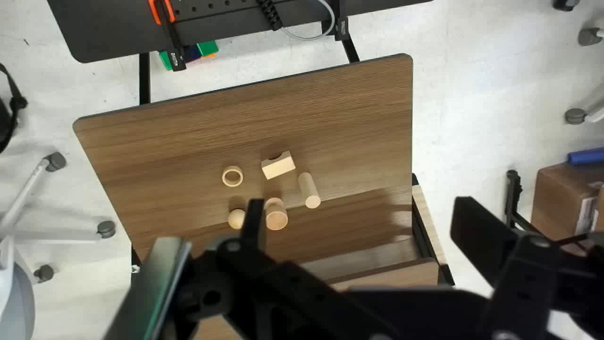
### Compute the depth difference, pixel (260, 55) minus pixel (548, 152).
-0.40 m

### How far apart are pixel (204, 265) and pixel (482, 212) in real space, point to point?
0.11 m

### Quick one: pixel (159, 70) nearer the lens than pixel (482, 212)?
No

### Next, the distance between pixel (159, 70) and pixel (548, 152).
1.73 m

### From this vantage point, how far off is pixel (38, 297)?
1.69 m

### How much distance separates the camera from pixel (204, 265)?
0.11 m

